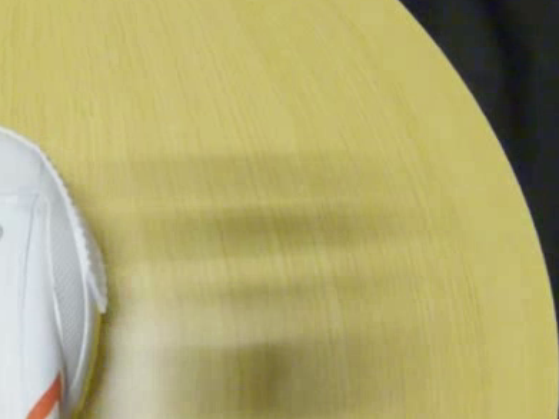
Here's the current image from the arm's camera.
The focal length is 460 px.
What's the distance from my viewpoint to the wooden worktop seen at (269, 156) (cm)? Close to 25.0 cm.
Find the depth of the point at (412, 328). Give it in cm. 22.2 cm or so.
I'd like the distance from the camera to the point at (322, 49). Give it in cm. Somewhere near 30.0 cm.
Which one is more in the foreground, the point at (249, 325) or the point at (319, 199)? That's the point at (249, 325).
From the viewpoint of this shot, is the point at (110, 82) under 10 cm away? No
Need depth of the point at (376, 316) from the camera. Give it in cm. Somewhere near 22.1 cm.
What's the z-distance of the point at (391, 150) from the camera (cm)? 26.8 cm, roughly.
